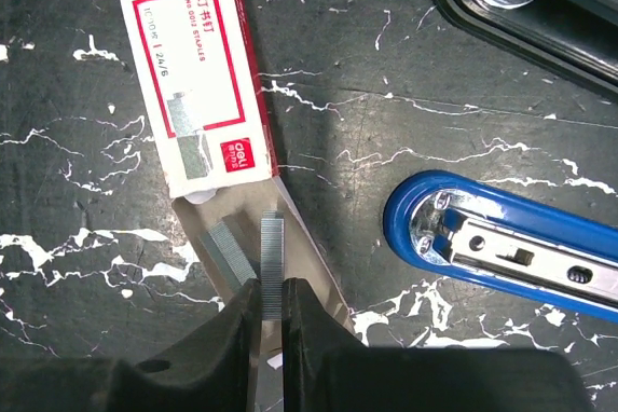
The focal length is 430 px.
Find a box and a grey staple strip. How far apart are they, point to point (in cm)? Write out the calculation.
Box: pixel (187, 26), depth ~ 13.2 cm
Grey staple strip: pixel (225, 252), depth ~ 15.5 cm
Difference in the image plane ~ 7.2 cm
Depth difference = 15.5 - 13.2 = 2.3 cm
Straight-line distance = sqrt(difference in the image plane**2 + depth difference**2) = sqrt(7.2**2 + 2.3**2) = 7.6 cm
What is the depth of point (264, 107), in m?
0.147
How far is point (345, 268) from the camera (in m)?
0.168
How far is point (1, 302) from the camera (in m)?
0.175
